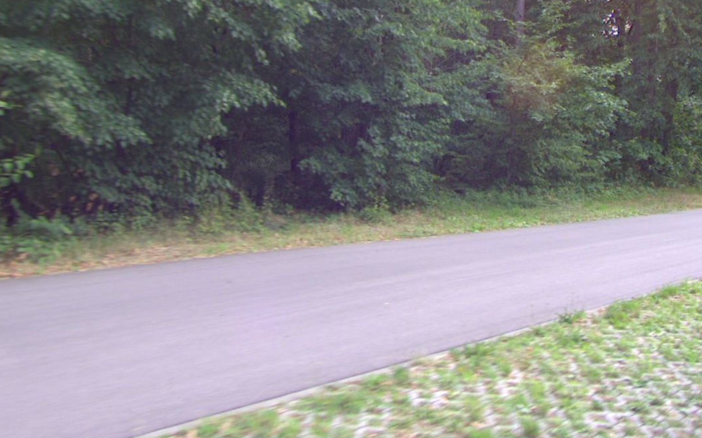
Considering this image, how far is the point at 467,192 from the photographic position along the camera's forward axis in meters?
15.1

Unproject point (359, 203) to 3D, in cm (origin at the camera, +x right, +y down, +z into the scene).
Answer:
(17, -29, 1236)

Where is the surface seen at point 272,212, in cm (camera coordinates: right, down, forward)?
(-126, -11, 1067)

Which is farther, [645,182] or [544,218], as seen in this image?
[645,182]

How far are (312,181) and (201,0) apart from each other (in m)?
5.22

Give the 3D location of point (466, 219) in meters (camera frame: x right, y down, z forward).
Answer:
(2.00, 0.00, 11.56)

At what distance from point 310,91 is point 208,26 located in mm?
2799

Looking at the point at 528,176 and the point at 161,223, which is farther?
the point at 528,176

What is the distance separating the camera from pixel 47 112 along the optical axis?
273 inches

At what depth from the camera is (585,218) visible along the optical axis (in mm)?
13067

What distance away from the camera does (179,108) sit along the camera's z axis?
906cm

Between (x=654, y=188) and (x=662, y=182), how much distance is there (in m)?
2.38

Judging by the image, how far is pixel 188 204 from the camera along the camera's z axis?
393 inches

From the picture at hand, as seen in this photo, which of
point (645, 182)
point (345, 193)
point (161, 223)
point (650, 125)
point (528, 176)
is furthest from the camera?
point (650, 125)

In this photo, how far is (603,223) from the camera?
1245 centimetres

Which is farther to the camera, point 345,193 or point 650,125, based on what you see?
point 650,125

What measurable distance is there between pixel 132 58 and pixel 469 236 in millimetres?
5446

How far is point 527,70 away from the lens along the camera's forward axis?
15014 millimetres

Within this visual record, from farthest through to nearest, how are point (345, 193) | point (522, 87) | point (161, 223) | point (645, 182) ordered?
point (645, 182), point (522, 87), point (345, 193), point (161, 223)

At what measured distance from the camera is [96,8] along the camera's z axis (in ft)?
24.5

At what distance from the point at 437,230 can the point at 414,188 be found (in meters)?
2.63

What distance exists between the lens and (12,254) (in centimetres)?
715

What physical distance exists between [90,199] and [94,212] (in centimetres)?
194
